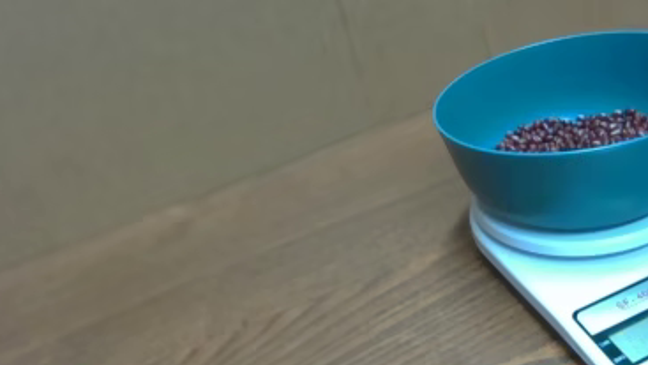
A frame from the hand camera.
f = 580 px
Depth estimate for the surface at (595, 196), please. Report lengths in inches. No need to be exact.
Roughly 11 inches

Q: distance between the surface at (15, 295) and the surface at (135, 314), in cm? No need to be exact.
Roughly 17 centimeters

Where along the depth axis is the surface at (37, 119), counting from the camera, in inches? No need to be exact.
Roughly 22 inches

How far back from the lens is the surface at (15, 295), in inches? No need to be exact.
Roughly 22 inches

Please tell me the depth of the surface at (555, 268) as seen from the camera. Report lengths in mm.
Roughly 315 millimeters

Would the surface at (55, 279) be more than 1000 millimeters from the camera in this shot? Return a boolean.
False

